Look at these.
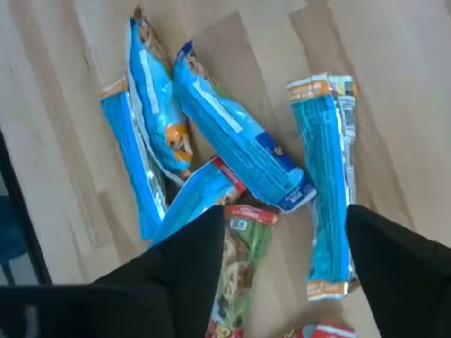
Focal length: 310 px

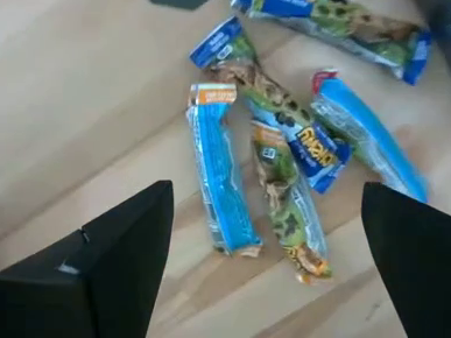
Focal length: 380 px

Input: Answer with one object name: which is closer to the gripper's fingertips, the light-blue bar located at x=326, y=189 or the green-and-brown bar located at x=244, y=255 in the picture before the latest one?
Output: light-blue bar
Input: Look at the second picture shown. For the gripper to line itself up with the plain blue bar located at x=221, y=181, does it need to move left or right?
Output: left
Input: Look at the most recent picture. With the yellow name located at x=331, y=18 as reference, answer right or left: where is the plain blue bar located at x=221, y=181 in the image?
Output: left
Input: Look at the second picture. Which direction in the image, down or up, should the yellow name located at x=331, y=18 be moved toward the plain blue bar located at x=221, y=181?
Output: down
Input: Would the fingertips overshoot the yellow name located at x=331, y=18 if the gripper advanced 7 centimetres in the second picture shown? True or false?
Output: False
